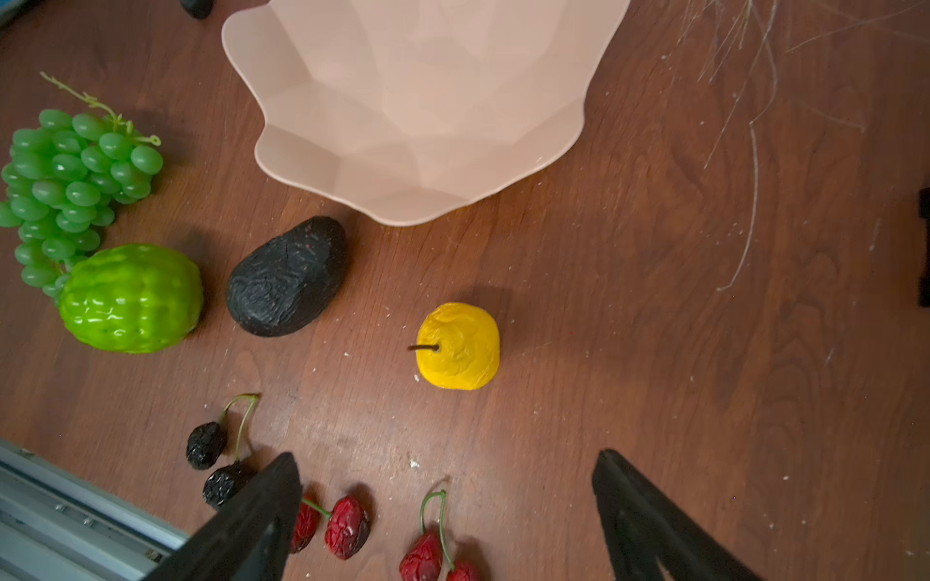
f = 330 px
**Question:** Which side of the bumpy lime-green ball, right or left as the camera sees it, would you poke so that it slides closer to the dark avocado?
**Answer:** Left.

**Question:** Shifting my gaze from the bumpy lime-green ball to the dark avocado in this shot, do my eyes move right or left?
**Answer:** Right.

